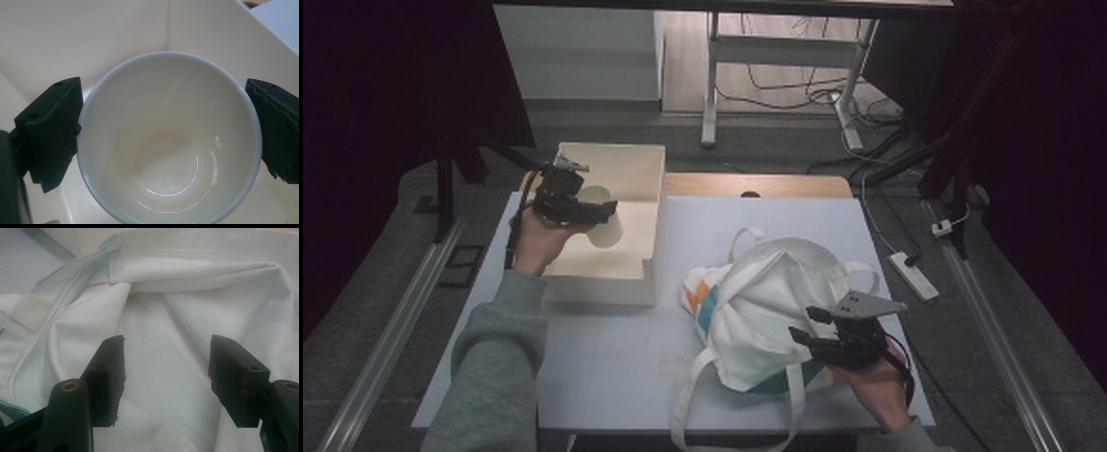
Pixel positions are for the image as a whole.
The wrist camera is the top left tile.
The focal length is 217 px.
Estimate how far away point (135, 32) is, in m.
0.28
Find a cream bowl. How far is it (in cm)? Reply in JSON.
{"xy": [168, 142], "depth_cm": 12.8}
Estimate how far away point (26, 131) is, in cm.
7.1
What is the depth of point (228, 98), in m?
0.10
